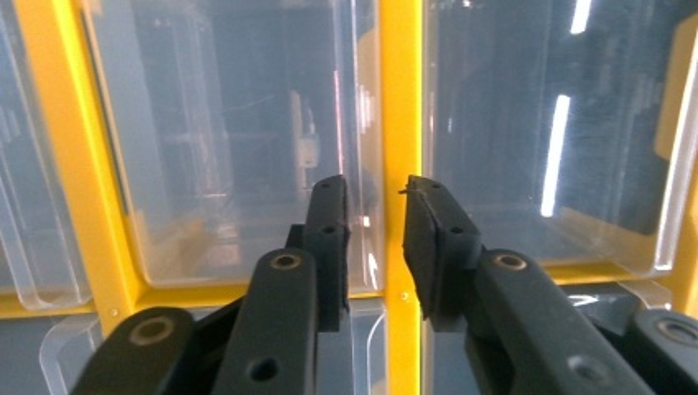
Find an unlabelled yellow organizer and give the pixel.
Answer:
(400,99)

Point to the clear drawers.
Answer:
(558, 148)

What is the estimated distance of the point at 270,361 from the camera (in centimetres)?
4.9
